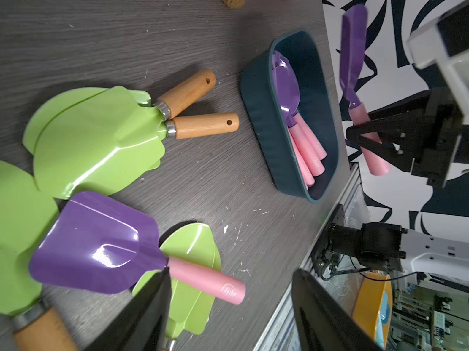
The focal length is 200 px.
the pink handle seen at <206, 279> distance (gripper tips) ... 13.3 cm
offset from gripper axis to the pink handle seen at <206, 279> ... Left 2.3 cm, down 10.5 cm
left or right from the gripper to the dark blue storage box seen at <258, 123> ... Right
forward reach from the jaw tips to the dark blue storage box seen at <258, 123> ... 22.3 cm
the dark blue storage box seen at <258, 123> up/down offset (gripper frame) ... Up 1.5 cm
